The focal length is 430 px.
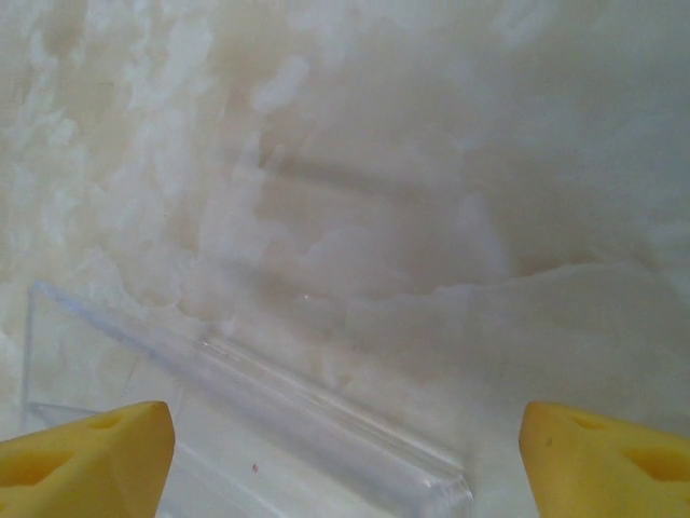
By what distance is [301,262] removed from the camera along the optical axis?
142 millimetres

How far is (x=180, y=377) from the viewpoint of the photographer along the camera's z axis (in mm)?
162

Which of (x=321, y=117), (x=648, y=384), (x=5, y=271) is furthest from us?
(x=5, y=271)

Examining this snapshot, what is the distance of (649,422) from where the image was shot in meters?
0.096

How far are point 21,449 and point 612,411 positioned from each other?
0.398 ft

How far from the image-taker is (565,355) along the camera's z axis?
105 millimetres

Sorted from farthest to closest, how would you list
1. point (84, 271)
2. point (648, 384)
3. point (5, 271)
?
point (5, 271)
point (84, 271)
point (648, 384)

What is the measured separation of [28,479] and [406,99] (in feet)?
0.421

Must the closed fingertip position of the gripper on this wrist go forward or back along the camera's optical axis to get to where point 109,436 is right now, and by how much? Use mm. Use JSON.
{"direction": "back", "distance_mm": 20}

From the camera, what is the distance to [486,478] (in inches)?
4.34

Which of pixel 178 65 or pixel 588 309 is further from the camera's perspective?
pixel 178 65

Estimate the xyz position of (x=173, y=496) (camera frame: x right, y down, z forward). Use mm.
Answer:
(-64, 87, 157)

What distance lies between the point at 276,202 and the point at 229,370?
0.204 feet

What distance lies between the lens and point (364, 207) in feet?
0.439

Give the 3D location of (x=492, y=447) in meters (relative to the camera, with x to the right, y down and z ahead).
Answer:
(0.039, 0.048, 0.111)

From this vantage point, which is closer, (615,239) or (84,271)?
(615,239)

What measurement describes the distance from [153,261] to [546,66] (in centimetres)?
15.6

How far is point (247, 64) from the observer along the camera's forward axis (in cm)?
16.2

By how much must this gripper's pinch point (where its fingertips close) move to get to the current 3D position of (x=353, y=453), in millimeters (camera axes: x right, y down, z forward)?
(2, 22, 34)

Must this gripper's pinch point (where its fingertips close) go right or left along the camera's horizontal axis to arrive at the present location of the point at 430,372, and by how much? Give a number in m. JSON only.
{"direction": "right", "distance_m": 0.023}

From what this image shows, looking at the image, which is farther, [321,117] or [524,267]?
[321,117]

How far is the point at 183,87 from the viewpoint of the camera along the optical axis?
0.578 feet

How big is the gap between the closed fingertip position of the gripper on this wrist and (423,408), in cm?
3.4

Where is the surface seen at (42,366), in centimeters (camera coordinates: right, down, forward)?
(-14.6, 5.0, 20.2)

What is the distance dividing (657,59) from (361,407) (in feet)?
0.393

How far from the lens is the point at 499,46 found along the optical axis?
0.120m

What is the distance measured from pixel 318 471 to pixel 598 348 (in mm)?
88
